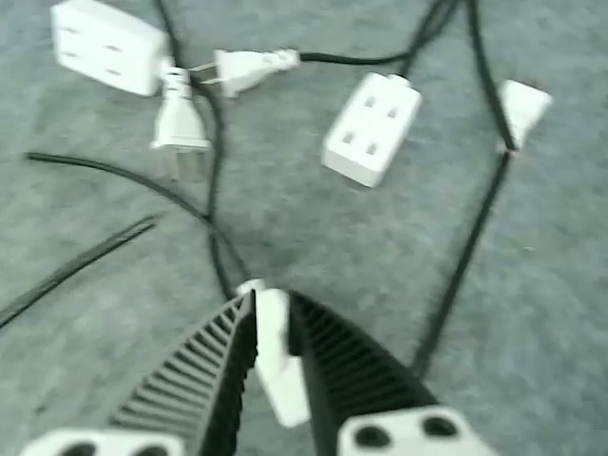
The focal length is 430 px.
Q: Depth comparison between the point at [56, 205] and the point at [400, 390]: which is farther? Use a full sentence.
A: Comparing the point at [400, 390] and the point at [56, 205], the more distant object is the point at [56, 205].
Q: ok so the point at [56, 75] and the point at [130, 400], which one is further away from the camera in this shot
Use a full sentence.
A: In terms of distance to the camera, between the point at [56, 75] and the point at [130, 400] the larger belongs to the point at [56, 75].
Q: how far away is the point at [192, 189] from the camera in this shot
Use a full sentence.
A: The estimated depth of the point at [192, 189] from the camera is 20.4 cm.
